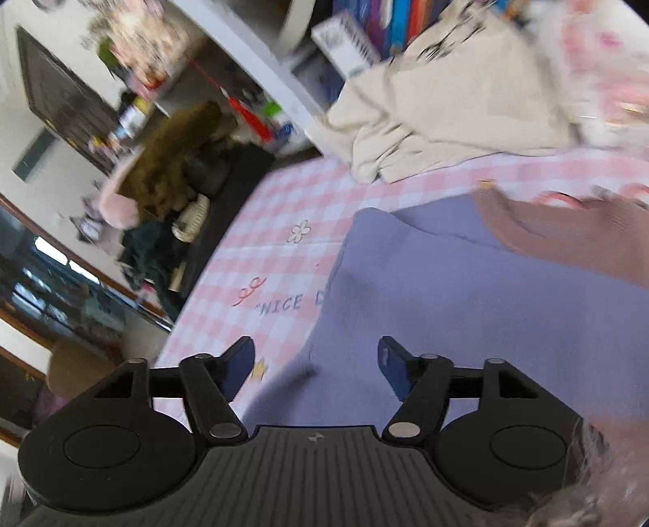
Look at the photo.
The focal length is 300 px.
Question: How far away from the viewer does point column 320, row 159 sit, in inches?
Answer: 19.1

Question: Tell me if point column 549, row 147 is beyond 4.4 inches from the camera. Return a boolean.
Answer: true

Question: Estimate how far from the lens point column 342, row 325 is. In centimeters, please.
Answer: 25.7

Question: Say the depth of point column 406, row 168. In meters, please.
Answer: 0.322

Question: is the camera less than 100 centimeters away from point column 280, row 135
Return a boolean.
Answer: true

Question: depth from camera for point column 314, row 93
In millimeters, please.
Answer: 448

